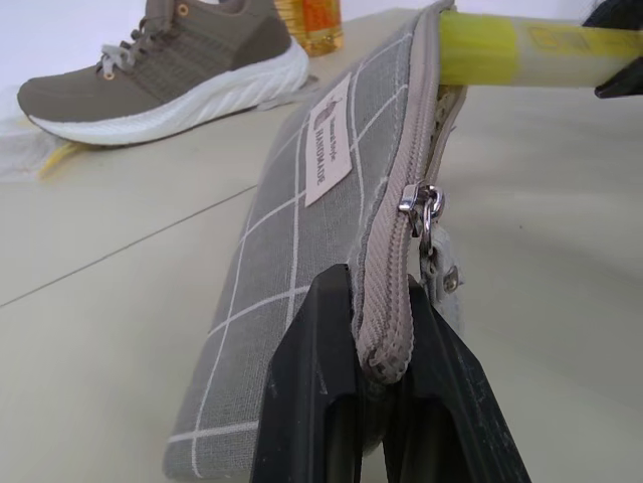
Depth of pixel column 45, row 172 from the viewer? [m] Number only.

0.336

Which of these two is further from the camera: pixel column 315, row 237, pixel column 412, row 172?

pixel column 315, row 237

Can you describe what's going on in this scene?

Black gripper jaws are holding the end of a grey fabric pouch with a white grid pattern, while a yellow-green object sits at its opening near another dark gripper tip. Behind it, a brown-grey sneaker with a white sole rests on a pale surface. Part of a container with orange and yellow colouring is visible at the top.

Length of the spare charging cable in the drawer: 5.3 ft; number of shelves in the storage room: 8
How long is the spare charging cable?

5.3 ft

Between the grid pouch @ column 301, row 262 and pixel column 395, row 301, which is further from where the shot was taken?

grid pouch @ column 301, row 262

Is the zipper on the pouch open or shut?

The zipper is at least partly open.

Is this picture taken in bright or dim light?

Fairly bright light

